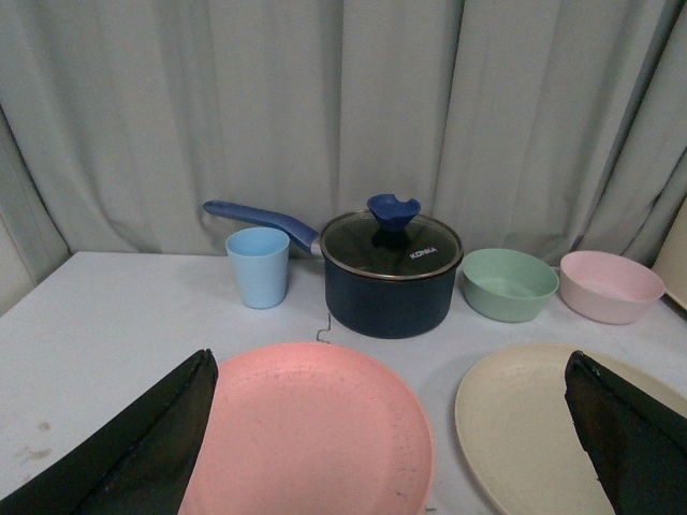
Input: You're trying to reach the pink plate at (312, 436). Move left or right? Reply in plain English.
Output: It's left for the pink plate at (312, 436).
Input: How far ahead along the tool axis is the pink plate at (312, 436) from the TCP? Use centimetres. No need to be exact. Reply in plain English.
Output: I'd say 18 cm.
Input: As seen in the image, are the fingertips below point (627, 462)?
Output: No.
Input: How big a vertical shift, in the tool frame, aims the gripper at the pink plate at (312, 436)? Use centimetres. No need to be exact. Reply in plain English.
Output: Jog 25 cm down.
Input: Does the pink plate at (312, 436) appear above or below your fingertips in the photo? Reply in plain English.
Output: The pink plate at (312, 436) appears below the fingertips in the photo.
